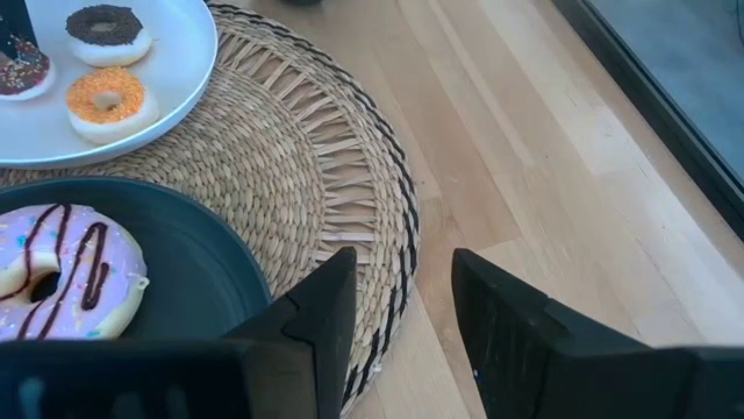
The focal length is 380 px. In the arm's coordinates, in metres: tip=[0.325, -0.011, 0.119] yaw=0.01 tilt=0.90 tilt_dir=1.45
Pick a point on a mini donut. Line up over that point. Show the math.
Mini donut: at (112, 104)
Going straight down, the gripper lands at: (357, 350)
Error right in the picture ≈ -0.161 m
Error up in the picture ≈ 0.134 m
Picture right, in the arm's axes = (cos(yaw), sin(yaw)) = (cos(0.01), sin(0.01)) = (1.000, 0.010)
Picture up, in the arm's axes = (-sin(yaw), cos(yaw)) = (-0.010, 1.000)
Move = error right × picture right + error up × picture up = -0.161 × (1.000, 0.010) + 0.134 × (-0.010, 1.000) = (-0.162, 0.132) m
Goal = tip + move = (0.325, -0.011) + (-0.162, 0.132) = (0.163, 0.121) m
Length of the move = √((-0.162)² + 0.132²) = 0.209 m
Lined up before moving (within 0.02 m)? 0.209 ≥ 0.02, so no
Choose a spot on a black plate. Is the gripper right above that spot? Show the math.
Black plate: at (207, 291)
Going straight down, the gripper lands at: (357, 350)
Error right in the picture ≈ -0.086 m
Error up in the picture ≈ 0.027 m
Picture right, in the arm's axes = (cos(yaw), sin(yaw)) = (cos(0.01), sin(0.01)) = (1.000, 0.010)
Picture up, in the arm's axes = (-sin(yaw), cos(yaw)) = (-0.010, 1.000)
Move = error right × picture right + error up × picture up = -0.086 × (1.000, 0.010) + 0.027 × (-0.010, 1.000) = (-0.086, 0.026) m
Goal = tip + move = (0.325, -0.011) + (-0.086, 0.026) = (0.239, 0.015) m
Length of the move = √((-0.086)² + 0.026²) = 0.090 m
Lined up (within 0.02 m)? 0.090 ≥ 0.02, so no
